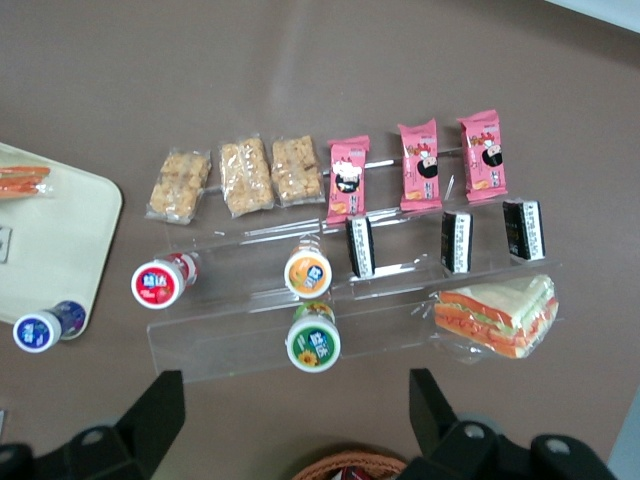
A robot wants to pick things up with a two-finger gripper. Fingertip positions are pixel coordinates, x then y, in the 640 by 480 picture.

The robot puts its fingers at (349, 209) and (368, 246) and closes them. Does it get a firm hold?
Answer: No

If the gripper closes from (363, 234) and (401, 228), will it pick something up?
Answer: No

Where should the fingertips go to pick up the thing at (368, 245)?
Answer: [[339, 246], [377, 242]]

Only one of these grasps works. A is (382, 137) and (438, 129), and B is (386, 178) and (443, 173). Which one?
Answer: B

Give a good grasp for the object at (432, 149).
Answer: [[387, 178], [442, 171]]

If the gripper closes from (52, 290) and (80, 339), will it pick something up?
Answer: No

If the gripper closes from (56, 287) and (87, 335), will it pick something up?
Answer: No

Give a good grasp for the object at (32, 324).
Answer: [[35, 303], [62, 348]]

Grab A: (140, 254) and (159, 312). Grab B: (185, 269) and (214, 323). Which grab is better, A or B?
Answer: A

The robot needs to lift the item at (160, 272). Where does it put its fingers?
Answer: [[149, 253], [181, 306]]

